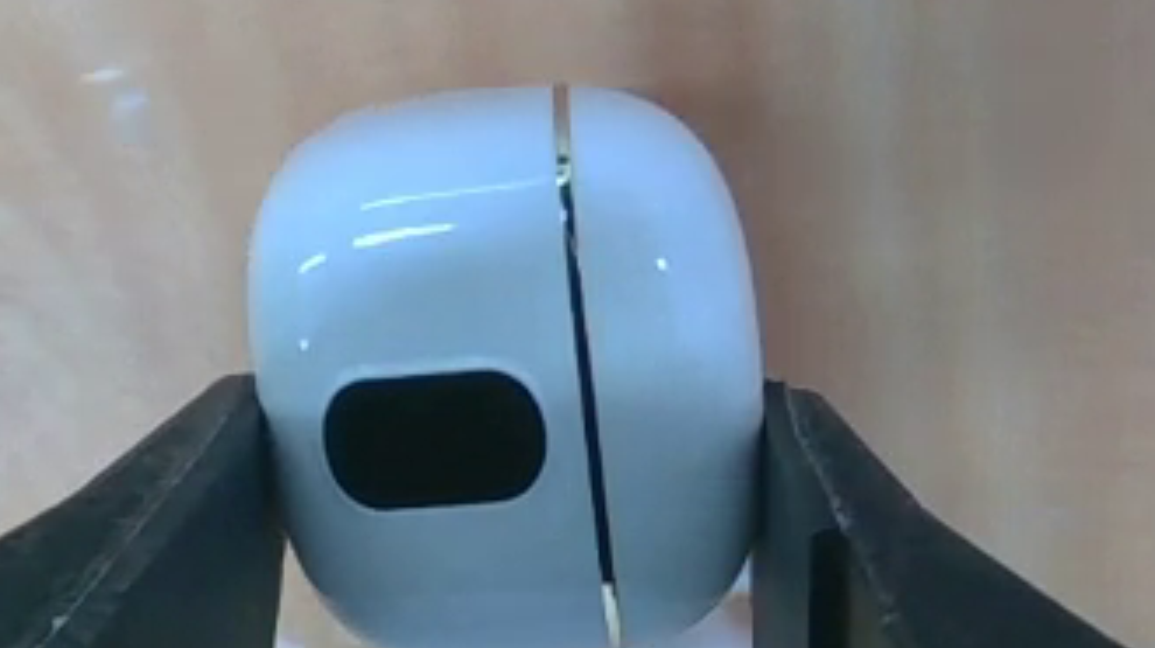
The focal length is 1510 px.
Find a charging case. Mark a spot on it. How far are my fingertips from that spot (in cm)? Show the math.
Where the fingertips would meet: pixel (495, 429), depth: about 14.9 cm
Charging case: pixel (505, 369), depth: about 12.5 cm
Forward = object depth - fingertip depth = 12.5 - 14.9 = -2.4 cm
Right of the fingertips: about 0.2 cm
Down from the fingertips: about -0.8 cm
Distance = sqrt(forward^2 + right^2 + down^2) = sqrt((-2.4)^2 + 0.2^2 + (-0.8)^2) = 2.5 cm
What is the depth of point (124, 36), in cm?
16.8
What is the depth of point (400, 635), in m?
0.13
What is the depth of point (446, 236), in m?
0.12
